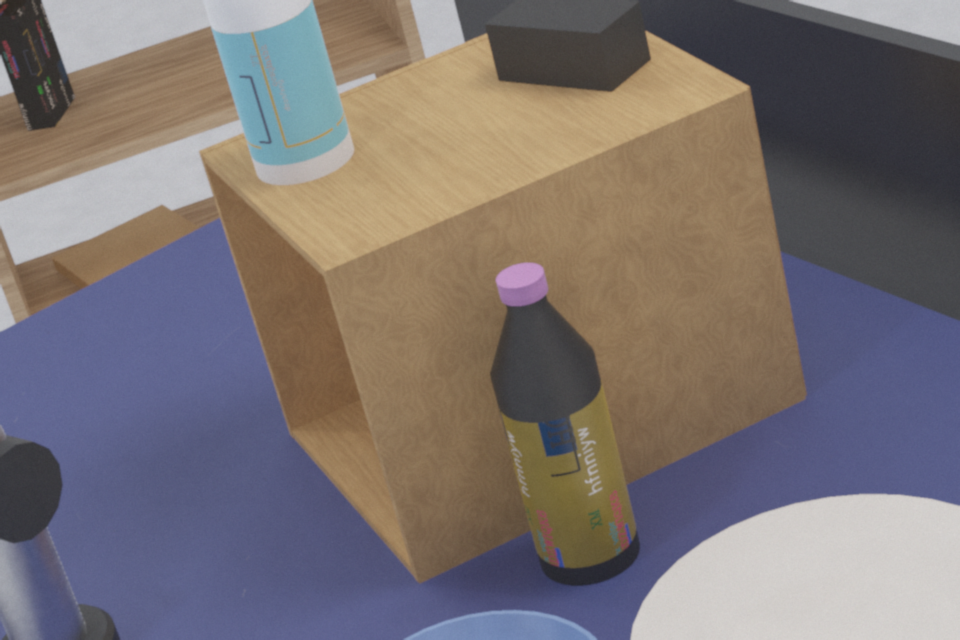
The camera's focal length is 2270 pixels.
Depth reading at the box near (569, 43)? Answer: I'd say 1.53 m.
Going by depth from the camera, is the point at (230, 304) the nearer one relative to the point at (314, 38)? Yes or no? Answer: No.
Depth of the bottle near (560, 437) from the viewer? Answer: It's about 1.42 m away.
Find the distance between the point at (768, 241) and the camera. Answer: I'd say 1.54 m.
Guess how far the point at (462, 115) is from the lens. Answer: I'd estimate 1.56 m.
